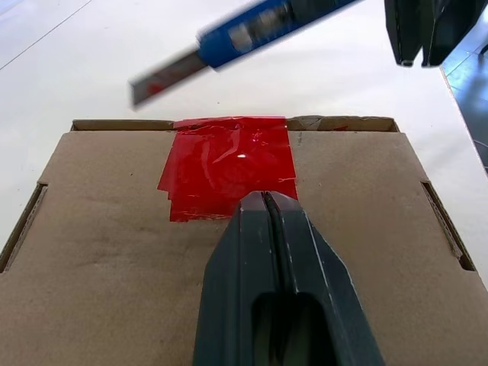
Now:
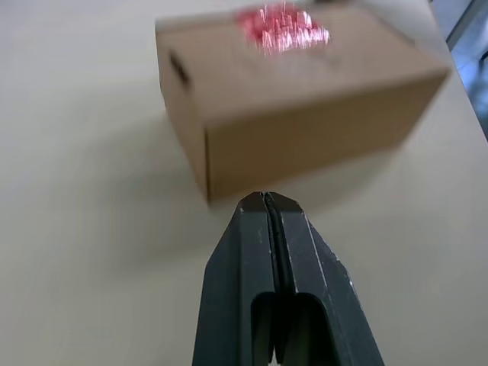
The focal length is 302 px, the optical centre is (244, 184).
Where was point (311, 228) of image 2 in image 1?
on the gripper
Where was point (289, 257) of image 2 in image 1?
on the gripper
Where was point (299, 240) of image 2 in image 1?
on the gripper
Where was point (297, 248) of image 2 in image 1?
on the gripper
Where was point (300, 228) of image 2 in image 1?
on the gripper
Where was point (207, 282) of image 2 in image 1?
on the gripper
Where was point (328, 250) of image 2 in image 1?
on the gripper
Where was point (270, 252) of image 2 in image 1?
on the gripper
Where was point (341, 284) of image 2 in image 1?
on the gripper
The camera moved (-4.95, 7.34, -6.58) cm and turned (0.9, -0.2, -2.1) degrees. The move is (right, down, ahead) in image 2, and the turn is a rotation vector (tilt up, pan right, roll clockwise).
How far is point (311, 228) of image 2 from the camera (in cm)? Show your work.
Match in image 1: it moves with the camera, so can't triangulate
Depth ≈ 7.1 cm
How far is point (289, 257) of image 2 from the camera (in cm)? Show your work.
Match in image 1: it moves with the camera, so can't triangulate
Depth ≈ 6.2 cm
